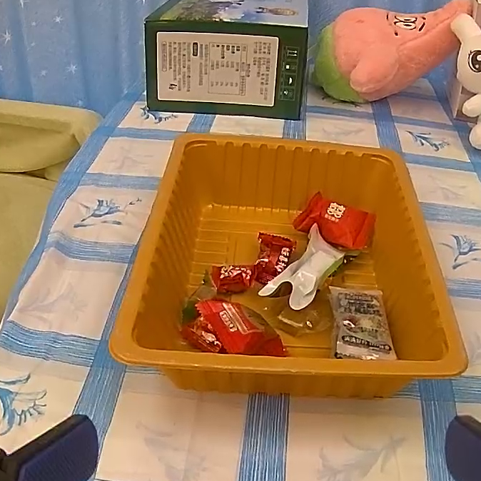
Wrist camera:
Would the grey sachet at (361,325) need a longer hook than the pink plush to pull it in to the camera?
no

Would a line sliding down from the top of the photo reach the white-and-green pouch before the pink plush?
no

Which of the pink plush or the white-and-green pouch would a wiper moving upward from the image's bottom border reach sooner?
the white-and-green pouch

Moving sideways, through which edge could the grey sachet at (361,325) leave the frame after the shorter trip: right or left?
right

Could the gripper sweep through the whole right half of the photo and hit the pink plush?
yes

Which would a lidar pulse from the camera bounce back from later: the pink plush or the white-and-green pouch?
the pink plush

